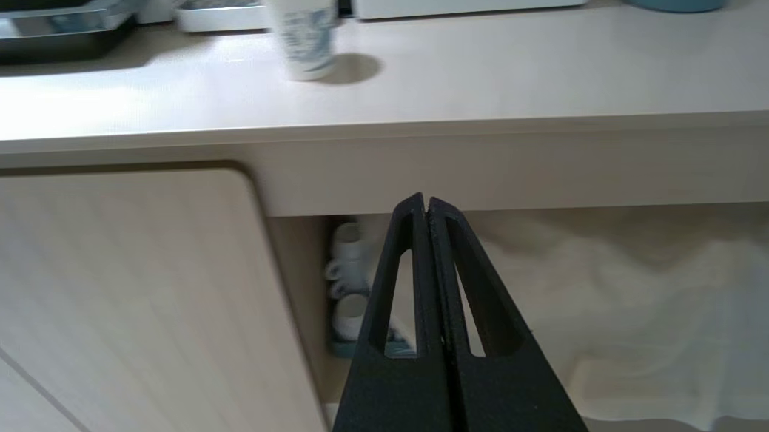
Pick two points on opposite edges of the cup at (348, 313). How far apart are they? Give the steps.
Real size: about 7.7 cm
Edges: (342, 338), (354, 293)
Size in the image = sqrt((354 - 342)^2 + (338 - 293)^2) = 47 px
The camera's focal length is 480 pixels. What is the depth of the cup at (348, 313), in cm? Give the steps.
Distance = focal length * real size / size in the image = 480 * 7.7 / 47 = 78.6 cm
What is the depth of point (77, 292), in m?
0.547
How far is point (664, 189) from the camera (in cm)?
45.1
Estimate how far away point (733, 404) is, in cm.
71.1
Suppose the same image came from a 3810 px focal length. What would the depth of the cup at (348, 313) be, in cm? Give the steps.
Distance = focal length * real size / size in the image = 3810 * 7.7 / 47 = 624.2 cm
